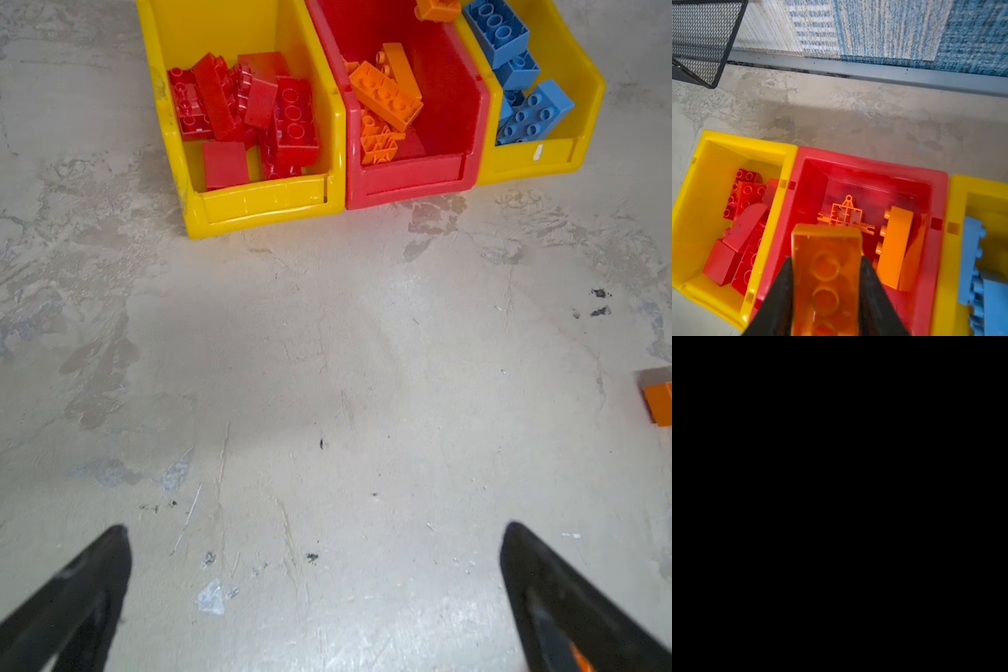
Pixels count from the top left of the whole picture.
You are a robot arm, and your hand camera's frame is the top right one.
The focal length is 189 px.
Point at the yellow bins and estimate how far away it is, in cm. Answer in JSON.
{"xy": [722, 145], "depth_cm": 22.0}
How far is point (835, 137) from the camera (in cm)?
25.1
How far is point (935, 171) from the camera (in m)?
0.14
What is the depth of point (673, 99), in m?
0.38
